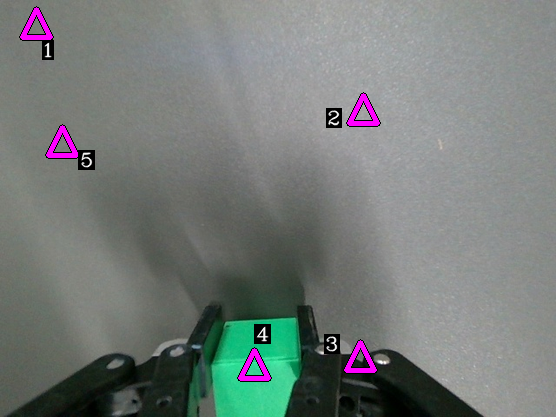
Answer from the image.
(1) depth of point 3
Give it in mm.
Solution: Roughly 162 mm from the viewpoint.
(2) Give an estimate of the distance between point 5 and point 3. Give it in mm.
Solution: They're about 174 mm apart.
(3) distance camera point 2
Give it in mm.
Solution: I'd say 145 mm.
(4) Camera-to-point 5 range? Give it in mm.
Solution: Somewhere near 155 mm.
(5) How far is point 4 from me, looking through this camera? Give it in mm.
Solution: About 127 mm.
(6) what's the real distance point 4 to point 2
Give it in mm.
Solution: Looks like 113 mm.
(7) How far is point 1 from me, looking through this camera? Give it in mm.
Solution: About 147 mm from the camera.
